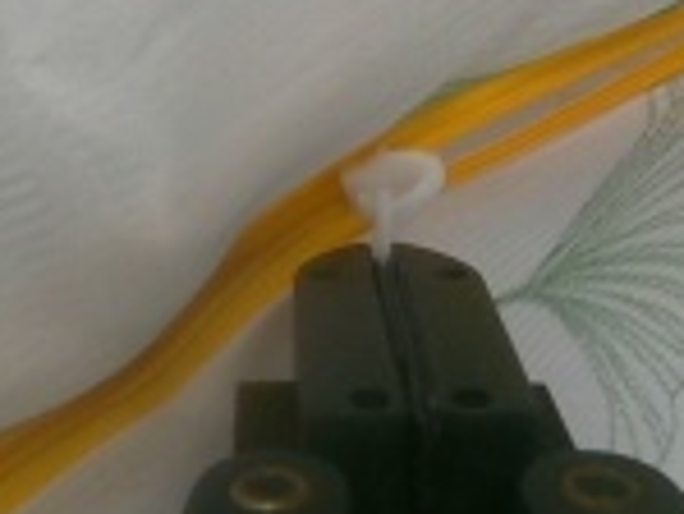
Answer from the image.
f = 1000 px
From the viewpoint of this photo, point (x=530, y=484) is 7.1 centimetres away.
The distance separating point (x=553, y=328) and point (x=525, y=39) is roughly 3.6 centimetres.
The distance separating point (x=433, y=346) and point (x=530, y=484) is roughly 1.9 centimetres.
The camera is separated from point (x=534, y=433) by 7.9 centimetres.
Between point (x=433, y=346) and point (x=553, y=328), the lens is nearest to point (x=433, y=346).
